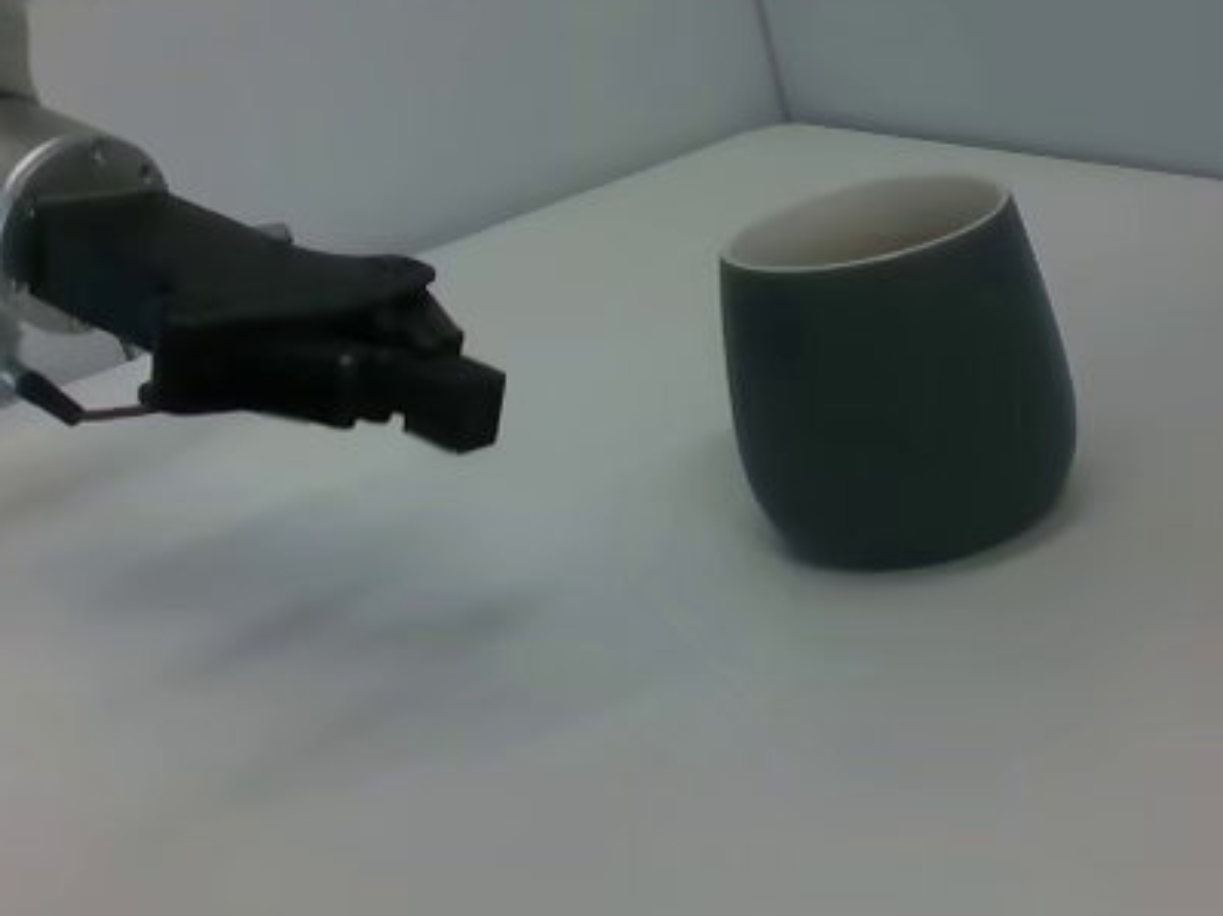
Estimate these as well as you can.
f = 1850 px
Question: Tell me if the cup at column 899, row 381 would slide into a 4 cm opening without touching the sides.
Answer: Nope.

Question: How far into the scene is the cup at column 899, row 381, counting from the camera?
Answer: 47.8 cm.

